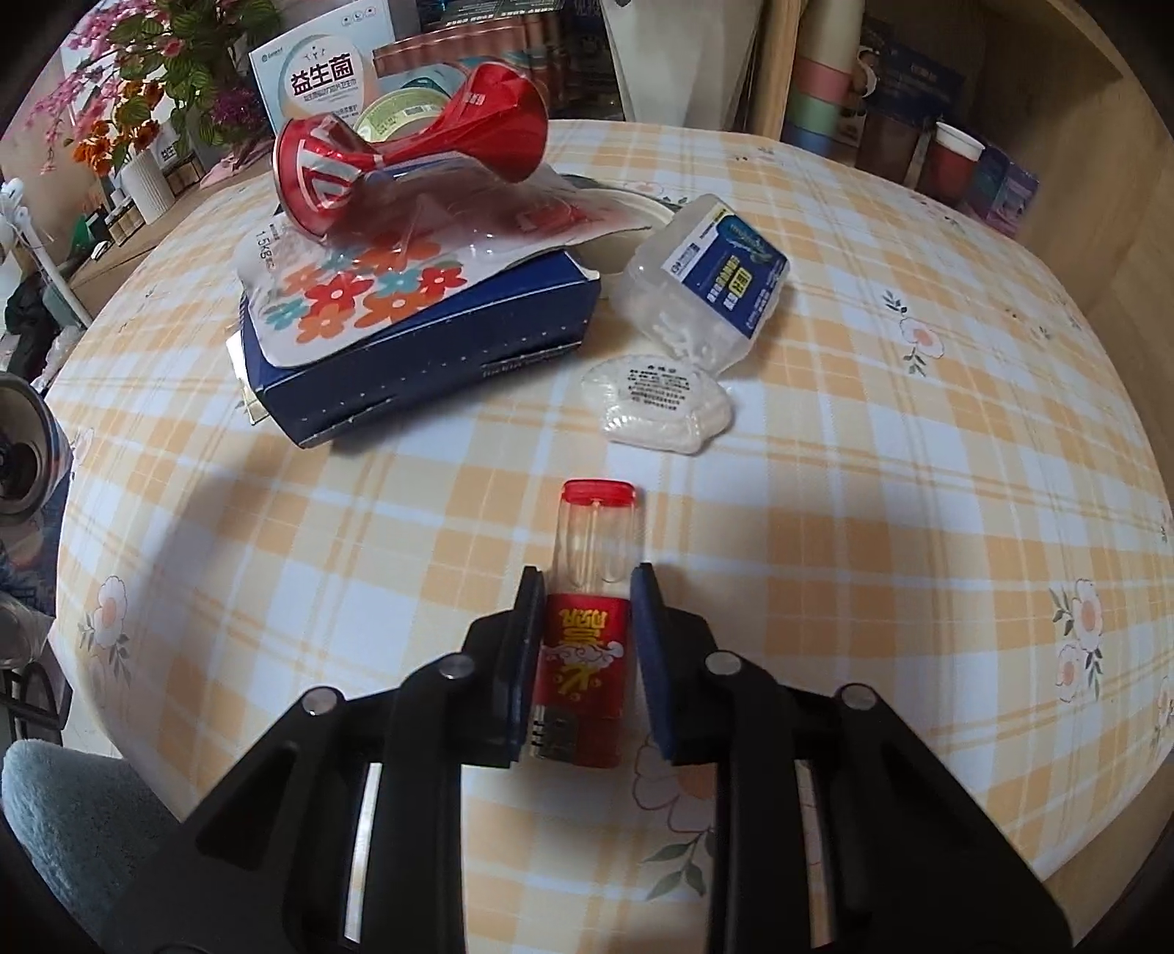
The length of the small packet at [654, 402] is about 53 millimeters.
The actual distance between the box at [523, 316] and the red lighter at [580, 687] is close to 114 millimeters.
The red lighter at [580, 687] sits 109 millimeters from the camera.
In camera coordinates, the small packet at [654, 402] has a depth of 147 millimeters.
